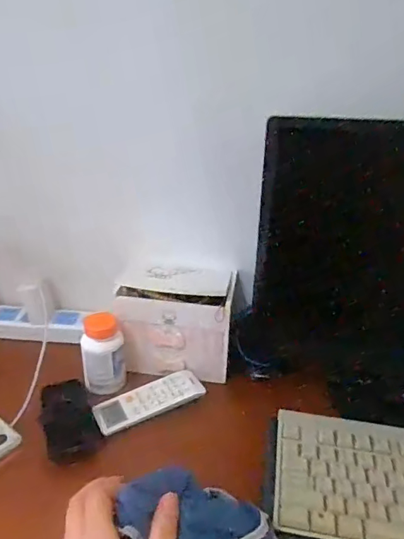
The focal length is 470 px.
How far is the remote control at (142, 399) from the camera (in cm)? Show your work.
Opposite edges: (97, 424), (200, 381)
Real span across the view ≈ 13.5 cm
Apparent span = sqrt((200 - 97)^2 + (424 - 381)^2) = 112 px
Depth = focal length * real span / apparent span = 470 * 13.5 / 112 = 56.7 cm
